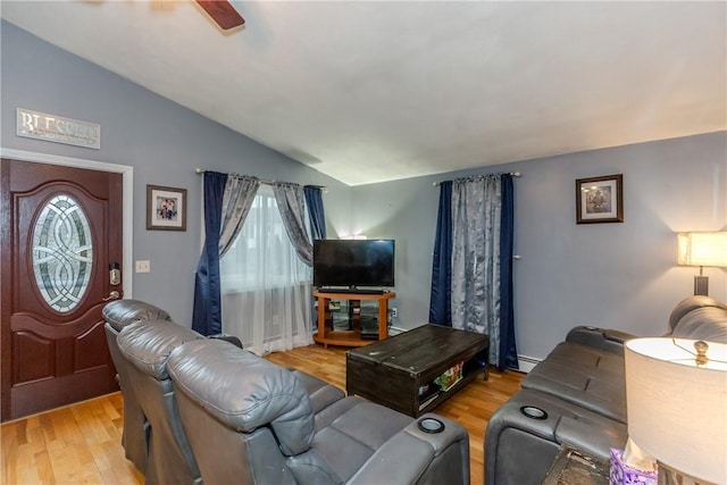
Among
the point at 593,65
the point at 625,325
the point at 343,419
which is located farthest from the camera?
the point at 625,325

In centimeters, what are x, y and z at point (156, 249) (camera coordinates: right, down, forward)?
(-199, 7, 311)

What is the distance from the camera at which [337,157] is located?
13.1ft

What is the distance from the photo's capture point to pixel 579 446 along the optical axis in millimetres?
1296

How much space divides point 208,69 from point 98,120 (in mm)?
1089

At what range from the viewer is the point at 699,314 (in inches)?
72.8

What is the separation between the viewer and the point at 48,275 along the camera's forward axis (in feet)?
8.51

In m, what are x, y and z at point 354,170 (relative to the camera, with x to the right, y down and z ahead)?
(-0.12, -0.98, 4.41)

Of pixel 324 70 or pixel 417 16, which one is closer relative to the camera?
pixel 417 16

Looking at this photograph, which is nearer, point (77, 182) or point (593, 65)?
point (593, 65)

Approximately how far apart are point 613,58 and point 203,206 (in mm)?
3580

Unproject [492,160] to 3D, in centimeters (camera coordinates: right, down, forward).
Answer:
(142, -90, 357)

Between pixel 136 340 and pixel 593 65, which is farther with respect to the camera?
pixel 593 65

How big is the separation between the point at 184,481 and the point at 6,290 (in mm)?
2372

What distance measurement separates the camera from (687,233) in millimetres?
2453

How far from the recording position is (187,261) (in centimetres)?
332

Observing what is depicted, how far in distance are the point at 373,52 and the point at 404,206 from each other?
2.49 m

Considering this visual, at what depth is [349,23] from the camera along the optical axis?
1955 mm

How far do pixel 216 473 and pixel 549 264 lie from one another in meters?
3.35

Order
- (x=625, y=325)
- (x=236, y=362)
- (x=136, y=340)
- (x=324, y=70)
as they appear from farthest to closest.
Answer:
(x=625, y=325), (x=324, y=70), (x=136, y=340), (x=236, y=362)

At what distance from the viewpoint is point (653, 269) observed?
2.76 meters

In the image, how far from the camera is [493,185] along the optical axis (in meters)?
3.60

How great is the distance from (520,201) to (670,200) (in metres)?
1.18
